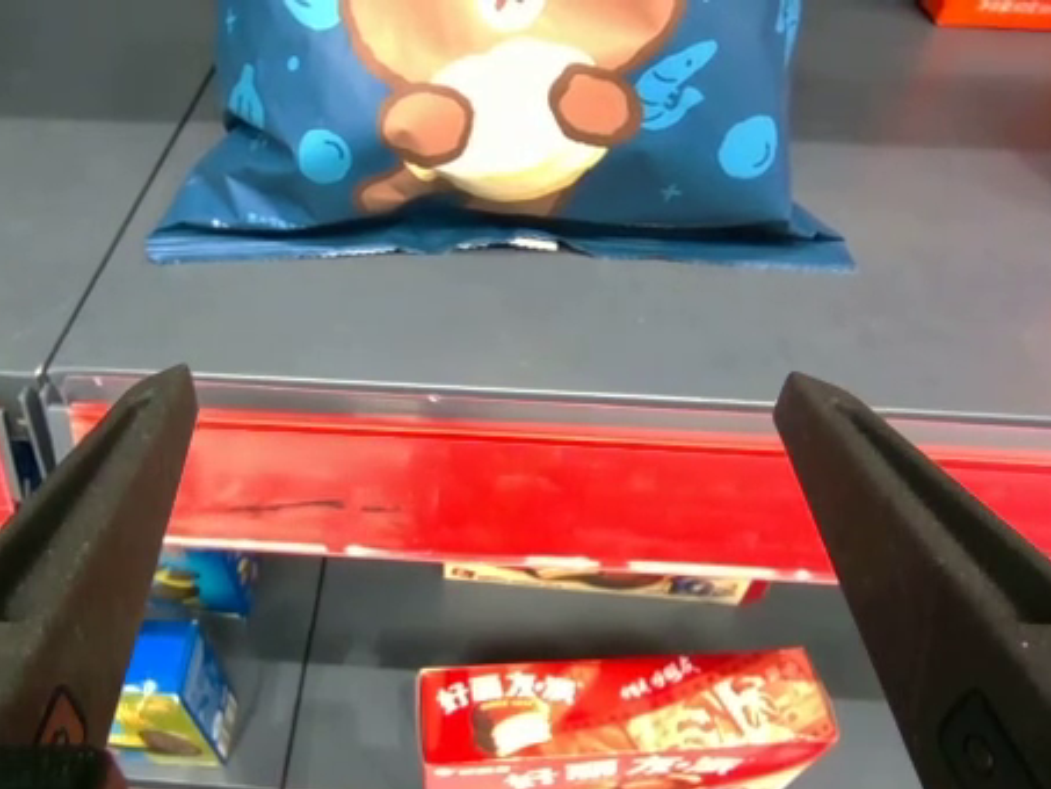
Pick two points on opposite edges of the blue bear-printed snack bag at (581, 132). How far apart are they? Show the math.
Physical size ~ 15.5 cm
Opposite edges: (228, 132), (785, 132)
Size in the image = 785 - 228 = 557 px
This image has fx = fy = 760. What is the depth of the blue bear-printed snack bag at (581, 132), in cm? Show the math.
Depth = focal length * physical size / size in the image = 760 * 15.5 / 557 = 21.1 cm
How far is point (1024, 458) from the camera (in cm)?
18.9
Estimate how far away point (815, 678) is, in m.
0.465
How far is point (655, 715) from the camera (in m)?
0.449
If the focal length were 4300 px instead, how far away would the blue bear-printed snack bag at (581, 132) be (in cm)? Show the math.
Depth = focal length * physical size / size in the image = 4300 * 15.5 / 557 = 119.7 cm
